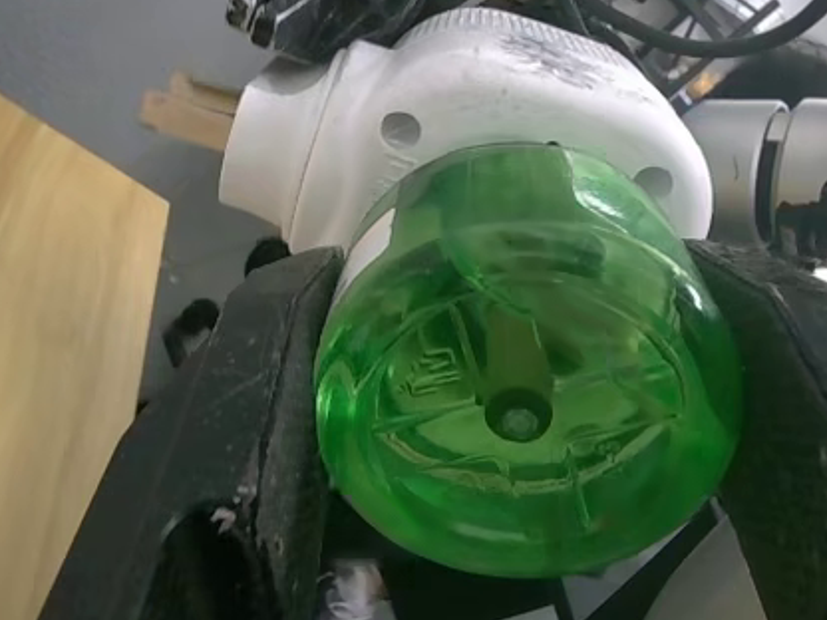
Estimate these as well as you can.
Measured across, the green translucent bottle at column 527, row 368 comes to 0.041 meters.
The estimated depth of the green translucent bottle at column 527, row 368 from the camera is 0.077 meters.
